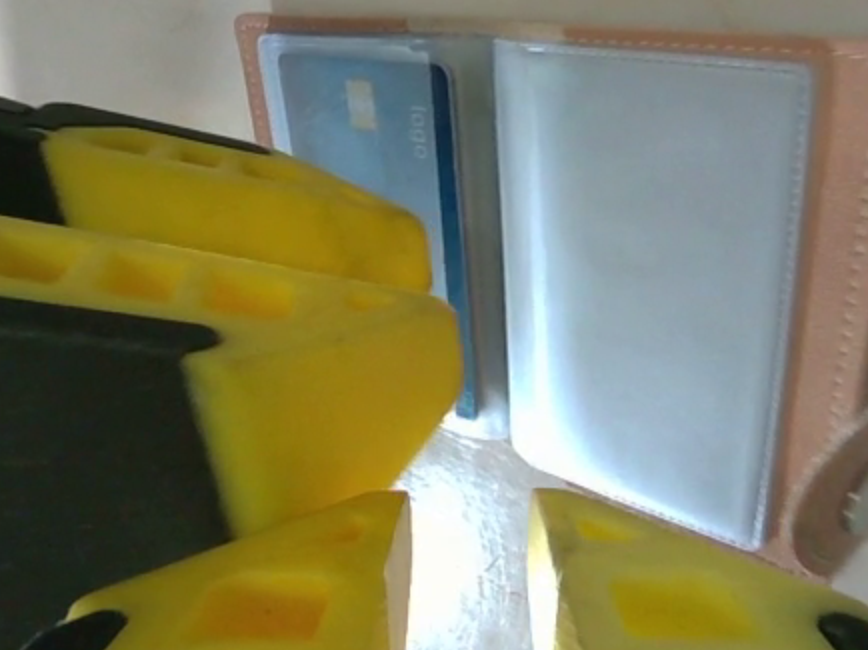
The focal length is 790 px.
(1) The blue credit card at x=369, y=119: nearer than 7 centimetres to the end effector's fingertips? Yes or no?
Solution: No.
